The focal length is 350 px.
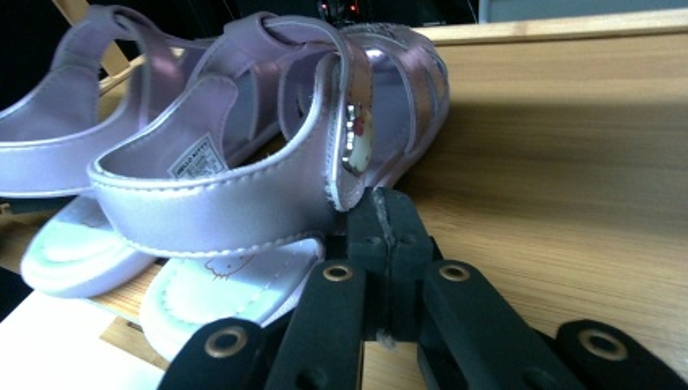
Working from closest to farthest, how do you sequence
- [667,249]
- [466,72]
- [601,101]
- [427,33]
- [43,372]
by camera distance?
[667,249] < [601,101] < [466,72] < [427,33] < [43,372]

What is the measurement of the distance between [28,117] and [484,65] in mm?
211

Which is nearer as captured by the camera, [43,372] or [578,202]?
[578,202]

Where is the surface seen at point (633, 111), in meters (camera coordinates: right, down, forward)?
(0.118, -0.034, 0.142)

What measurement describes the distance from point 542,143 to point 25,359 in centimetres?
48.3

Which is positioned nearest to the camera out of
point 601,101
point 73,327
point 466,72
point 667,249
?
point 667,249

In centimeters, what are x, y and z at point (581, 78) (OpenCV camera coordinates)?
(11.2, -5.4, 16.4)

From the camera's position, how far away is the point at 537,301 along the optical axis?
96 millimetres

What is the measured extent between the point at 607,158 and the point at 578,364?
0.343ft

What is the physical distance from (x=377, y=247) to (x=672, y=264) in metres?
0.085

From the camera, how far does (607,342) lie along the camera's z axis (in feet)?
0.179

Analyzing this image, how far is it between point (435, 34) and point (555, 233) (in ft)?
0.534

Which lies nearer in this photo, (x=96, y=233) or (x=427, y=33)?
(x=96, y=233)

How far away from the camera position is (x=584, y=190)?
0.119 m

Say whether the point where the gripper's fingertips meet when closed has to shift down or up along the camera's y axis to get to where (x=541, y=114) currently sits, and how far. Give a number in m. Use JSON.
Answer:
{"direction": "up", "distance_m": 0.041}

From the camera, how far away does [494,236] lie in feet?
0.376

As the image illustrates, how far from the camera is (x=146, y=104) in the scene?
0.416 feet

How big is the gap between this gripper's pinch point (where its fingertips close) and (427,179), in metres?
0.040

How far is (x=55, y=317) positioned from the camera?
37.8cm

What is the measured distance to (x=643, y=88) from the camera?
150mm

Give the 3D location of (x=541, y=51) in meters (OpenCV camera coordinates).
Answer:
(0.107, -0.077, 0.189)

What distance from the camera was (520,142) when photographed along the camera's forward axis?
14.4 centimetres

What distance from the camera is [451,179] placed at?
0.452 ft

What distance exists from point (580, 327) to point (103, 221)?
15.6 cm

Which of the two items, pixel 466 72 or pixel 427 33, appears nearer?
pixel 466 72

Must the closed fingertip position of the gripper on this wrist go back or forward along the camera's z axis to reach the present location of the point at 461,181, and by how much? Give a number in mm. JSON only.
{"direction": "forward", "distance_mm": 23}

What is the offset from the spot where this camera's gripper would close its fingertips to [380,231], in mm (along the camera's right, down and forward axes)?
(0, 2, -32)
